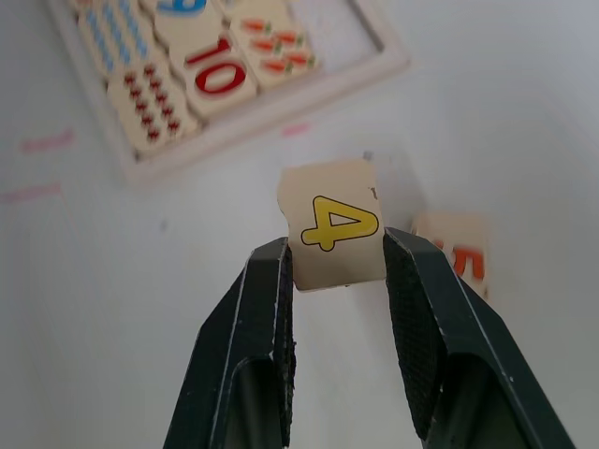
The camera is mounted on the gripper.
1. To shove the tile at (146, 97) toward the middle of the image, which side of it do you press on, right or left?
Left.
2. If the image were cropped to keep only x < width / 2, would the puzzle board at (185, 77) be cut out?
No.
